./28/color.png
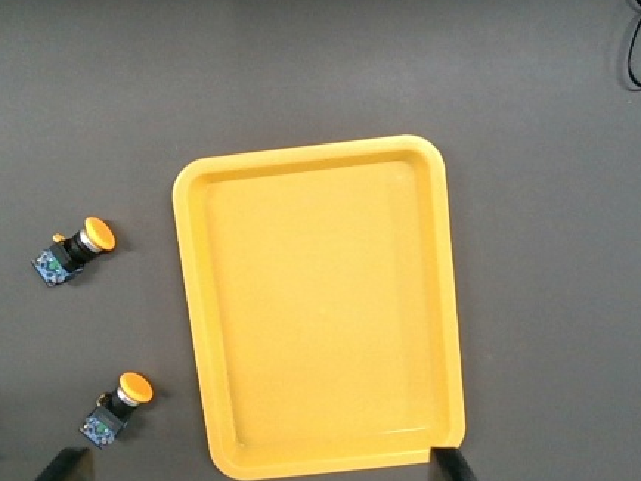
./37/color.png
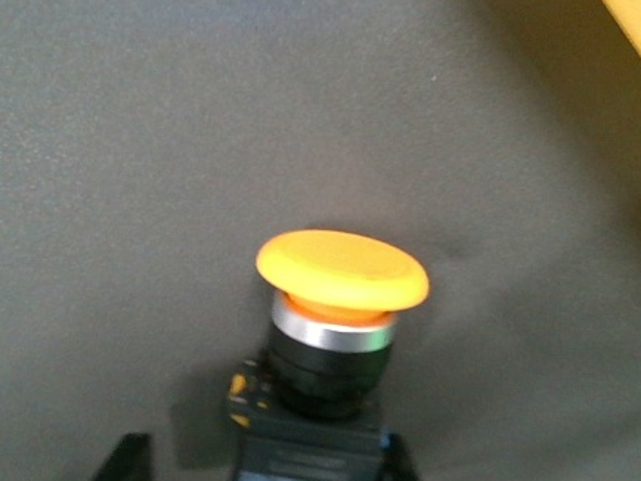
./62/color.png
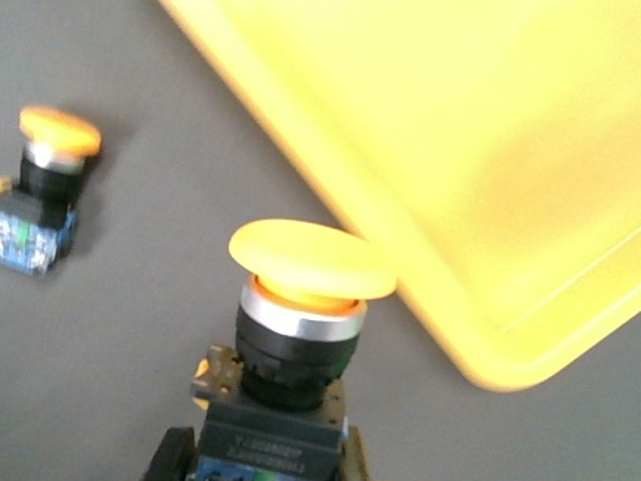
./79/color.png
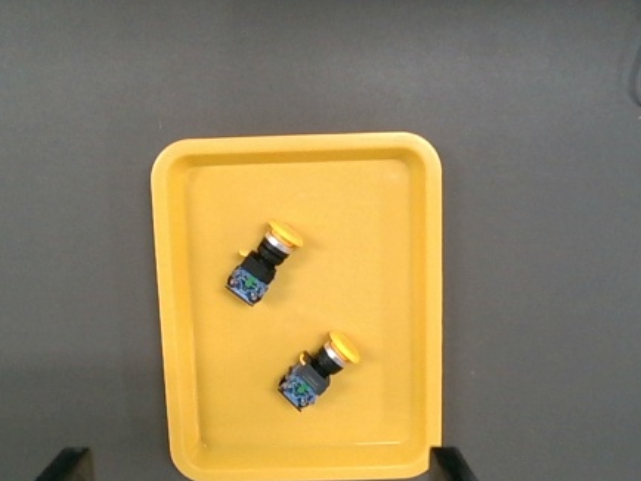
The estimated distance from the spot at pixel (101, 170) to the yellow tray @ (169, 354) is 0.191 metres.
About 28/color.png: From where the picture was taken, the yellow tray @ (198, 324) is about 0.566 metres away.
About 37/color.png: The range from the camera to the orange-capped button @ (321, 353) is 0.125 metres.
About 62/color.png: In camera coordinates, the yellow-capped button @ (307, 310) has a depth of 0.123 metres.
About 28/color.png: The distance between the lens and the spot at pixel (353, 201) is 0.587 metres.
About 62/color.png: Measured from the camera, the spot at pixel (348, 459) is 0.138 metres away.
